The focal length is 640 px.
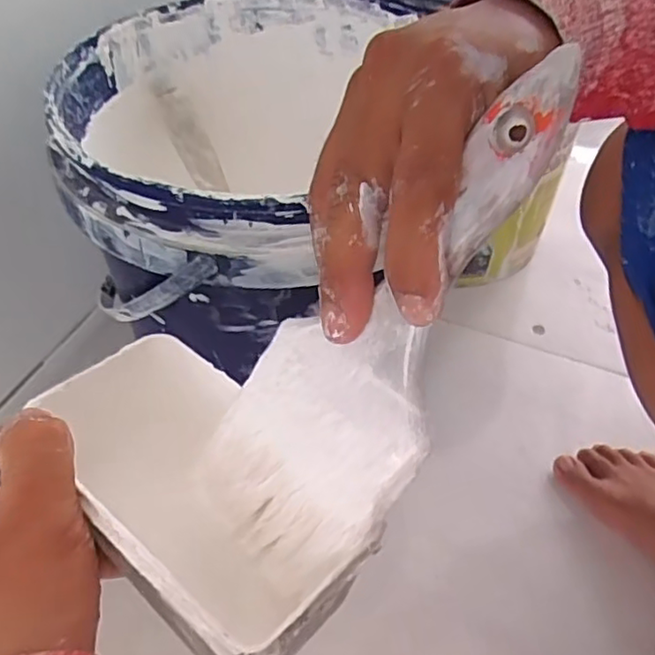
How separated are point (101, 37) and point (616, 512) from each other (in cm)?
59.5

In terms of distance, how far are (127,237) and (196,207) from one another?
5.4 cm

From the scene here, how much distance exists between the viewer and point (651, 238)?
1.221 ft

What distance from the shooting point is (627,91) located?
308 mm

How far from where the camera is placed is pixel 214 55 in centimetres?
56.6

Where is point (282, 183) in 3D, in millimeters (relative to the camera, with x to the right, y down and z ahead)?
(-43, -140, 622)

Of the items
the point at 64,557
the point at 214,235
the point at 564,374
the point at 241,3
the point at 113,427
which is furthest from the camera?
the point at 564,374

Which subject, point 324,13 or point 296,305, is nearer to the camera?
point 296,305

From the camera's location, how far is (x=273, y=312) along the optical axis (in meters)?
0.416

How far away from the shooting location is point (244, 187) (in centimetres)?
61.2

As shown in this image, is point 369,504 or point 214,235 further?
point 214,235

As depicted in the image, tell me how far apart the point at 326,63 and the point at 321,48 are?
0.014 meters

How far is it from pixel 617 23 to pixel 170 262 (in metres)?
0.253

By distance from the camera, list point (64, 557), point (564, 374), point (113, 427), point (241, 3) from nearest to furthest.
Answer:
point (64, 557)
point (113, 427)
point (241, 3)
point (564, 374)

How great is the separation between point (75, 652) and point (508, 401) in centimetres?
58.3

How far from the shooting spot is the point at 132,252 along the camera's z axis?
0.382 m

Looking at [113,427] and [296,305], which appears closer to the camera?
[113,427]

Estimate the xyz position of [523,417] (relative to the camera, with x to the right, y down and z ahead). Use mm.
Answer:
(218, 101, 715)

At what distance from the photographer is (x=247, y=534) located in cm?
25.7

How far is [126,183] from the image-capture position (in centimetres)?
35.6

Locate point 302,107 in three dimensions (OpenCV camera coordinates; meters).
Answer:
(-0.023, -0.205, 0.597)

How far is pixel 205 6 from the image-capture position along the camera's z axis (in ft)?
1.762
